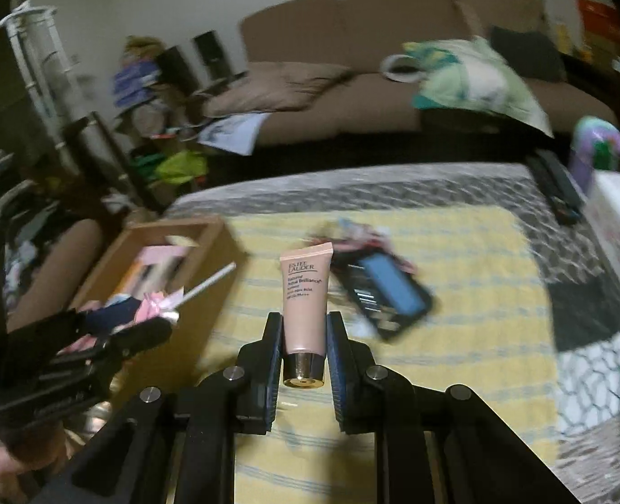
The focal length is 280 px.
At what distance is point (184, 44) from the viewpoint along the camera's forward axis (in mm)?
1318

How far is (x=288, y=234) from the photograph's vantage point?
429 millimetres

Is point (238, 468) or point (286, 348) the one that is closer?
point (286, 348)

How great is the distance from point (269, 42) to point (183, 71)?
2.013ft

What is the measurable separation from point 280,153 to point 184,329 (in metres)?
0.87

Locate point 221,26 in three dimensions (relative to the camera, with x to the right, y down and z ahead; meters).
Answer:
(-0.532, -1.371, 1.212)

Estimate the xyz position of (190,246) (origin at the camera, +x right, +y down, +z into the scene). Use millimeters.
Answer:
(-189, -9, 410)

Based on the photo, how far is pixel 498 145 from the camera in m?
0.73

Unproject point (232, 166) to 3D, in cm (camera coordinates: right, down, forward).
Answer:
(-33.1, -36.6, 111.6)

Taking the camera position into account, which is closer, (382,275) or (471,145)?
(382,275)

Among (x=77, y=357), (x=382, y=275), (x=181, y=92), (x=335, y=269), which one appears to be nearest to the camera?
(x=77, y=357)

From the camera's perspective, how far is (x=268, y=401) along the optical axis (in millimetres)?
72

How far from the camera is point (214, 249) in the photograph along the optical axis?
33.2 cm

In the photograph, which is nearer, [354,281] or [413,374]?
[413,374]

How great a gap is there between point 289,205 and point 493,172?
385mm

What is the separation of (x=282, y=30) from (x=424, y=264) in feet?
4.81

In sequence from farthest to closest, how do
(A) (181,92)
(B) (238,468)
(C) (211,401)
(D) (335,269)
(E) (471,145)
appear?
(A) (181,92), (E) (471,145), (D) (335,269), (B) (238,468), (C) (211,401)

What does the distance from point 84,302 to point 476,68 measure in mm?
1117

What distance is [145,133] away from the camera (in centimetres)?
139.8

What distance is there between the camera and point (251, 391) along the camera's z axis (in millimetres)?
75

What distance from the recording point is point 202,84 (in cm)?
158.8

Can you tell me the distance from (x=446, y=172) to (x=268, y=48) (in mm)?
1326

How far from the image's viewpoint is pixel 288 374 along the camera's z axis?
0.11 m
